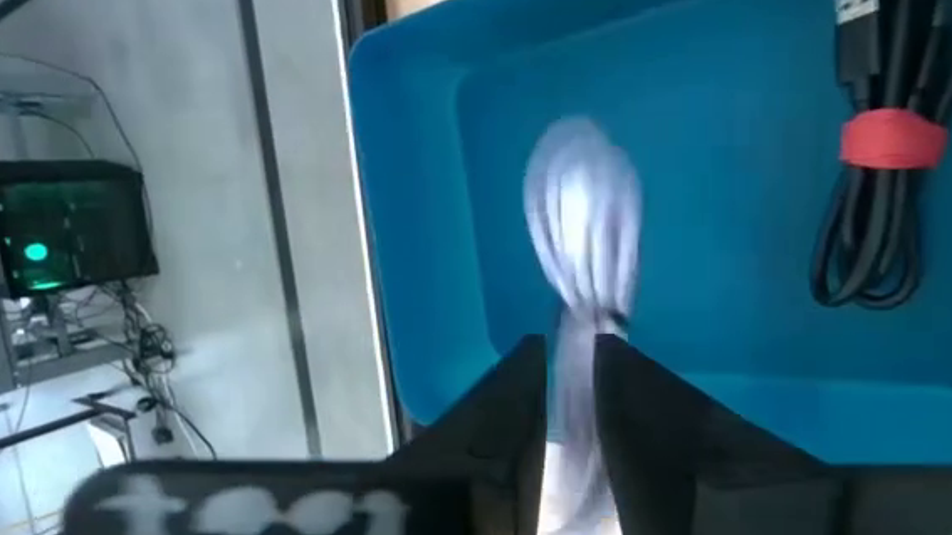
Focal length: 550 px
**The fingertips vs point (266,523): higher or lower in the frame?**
higher

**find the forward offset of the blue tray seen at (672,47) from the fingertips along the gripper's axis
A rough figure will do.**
15 centimetres

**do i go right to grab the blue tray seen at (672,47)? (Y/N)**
Y

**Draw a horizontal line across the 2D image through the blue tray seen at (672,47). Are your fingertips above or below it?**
below

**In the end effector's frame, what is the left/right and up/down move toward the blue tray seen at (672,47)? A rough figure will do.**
right: 5 centimetres and up: 6 centimetres

